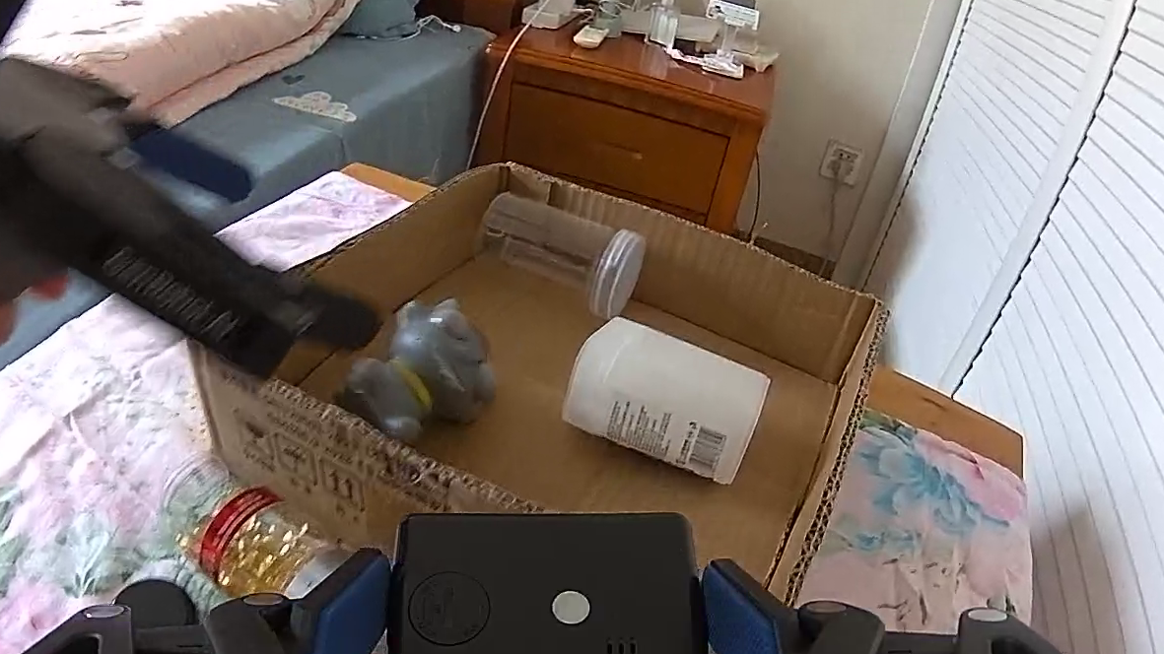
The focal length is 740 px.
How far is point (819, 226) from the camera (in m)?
1.539
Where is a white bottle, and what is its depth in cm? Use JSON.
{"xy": [647, 392], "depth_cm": 31.6}
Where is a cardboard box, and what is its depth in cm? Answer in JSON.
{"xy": [712, 290], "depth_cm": 42.5}
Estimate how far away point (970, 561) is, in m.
0.337
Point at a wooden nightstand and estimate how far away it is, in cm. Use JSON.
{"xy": [651, 130], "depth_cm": 113.6}
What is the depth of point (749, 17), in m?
1.106
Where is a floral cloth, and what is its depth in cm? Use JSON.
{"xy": [22, 507], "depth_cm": 28.5}
